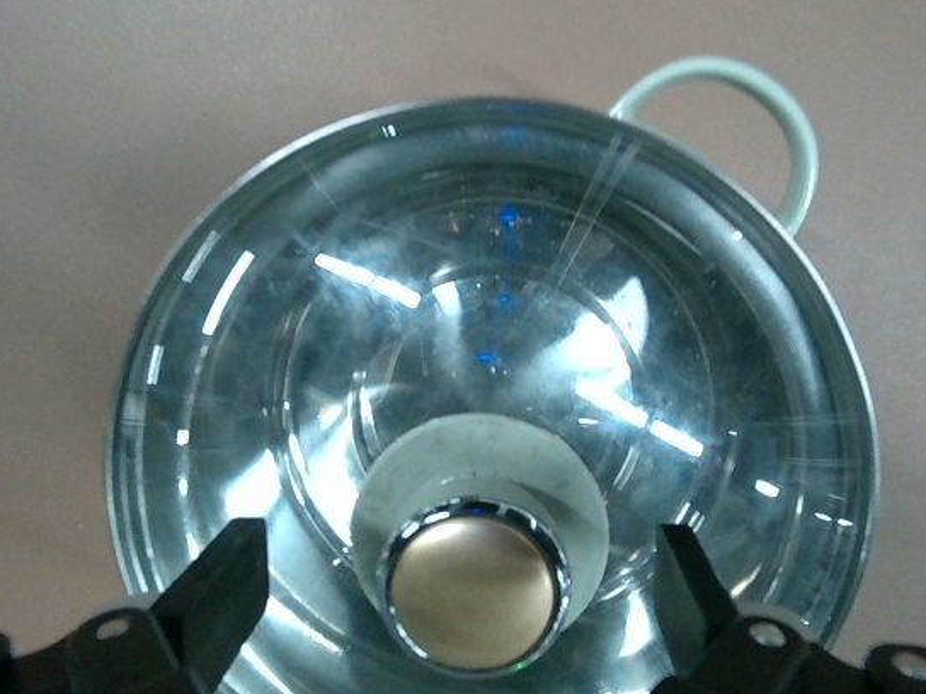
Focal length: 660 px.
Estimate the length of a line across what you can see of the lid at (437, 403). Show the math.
Physical size ≈ 23.0 cm
Edge pixels: (116, 403), (868, 403)
Size in pixels = 868 - 116 = 752 px
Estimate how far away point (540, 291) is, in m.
0.29
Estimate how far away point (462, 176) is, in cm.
21.5
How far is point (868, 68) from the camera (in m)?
0.32
